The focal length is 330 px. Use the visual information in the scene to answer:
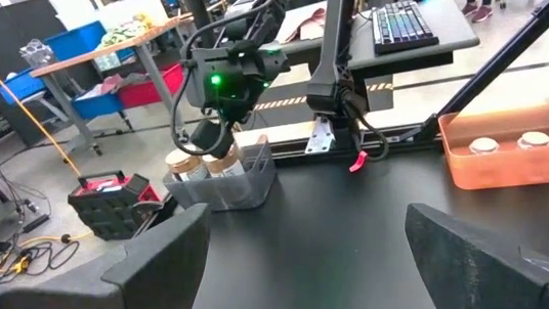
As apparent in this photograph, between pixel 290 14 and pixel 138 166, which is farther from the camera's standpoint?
pixel 138 166

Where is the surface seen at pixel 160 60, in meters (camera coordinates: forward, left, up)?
(3.382, 1.157, 0.949)

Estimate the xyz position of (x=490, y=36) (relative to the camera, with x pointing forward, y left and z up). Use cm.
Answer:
(294.7, -194.3, 106.6)

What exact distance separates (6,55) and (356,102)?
4.621 metres

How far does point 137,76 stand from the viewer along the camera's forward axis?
322.9 centimetres

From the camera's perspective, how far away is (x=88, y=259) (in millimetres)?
2093

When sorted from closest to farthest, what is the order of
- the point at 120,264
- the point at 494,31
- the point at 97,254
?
1. the point at 120,264
2. the point at 97,254
3. the point at 494,31

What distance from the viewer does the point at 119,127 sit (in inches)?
156.58

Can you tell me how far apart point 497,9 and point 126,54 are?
13.038 ft

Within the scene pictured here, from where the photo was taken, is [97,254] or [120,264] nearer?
[120,264]

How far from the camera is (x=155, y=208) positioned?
673 mm

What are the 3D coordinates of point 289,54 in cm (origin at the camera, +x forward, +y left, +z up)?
(95.4, -4.3, 28.6)

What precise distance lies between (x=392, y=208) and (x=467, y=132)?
0.192 m

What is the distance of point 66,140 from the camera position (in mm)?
4226

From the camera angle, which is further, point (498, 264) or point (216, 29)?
point (216, 29)

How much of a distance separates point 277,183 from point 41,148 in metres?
4.847

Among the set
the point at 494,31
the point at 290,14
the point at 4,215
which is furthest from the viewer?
the point at 494,31

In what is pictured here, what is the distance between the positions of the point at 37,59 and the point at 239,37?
130.67 inches

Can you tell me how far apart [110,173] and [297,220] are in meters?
1.804

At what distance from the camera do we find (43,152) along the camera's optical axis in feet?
13.773

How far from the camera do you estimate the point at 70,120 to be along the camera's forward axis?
3293mm

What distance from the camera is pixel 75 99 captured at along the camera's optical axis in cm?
321.8

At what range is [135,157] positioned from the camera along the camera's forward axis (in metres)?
3.229
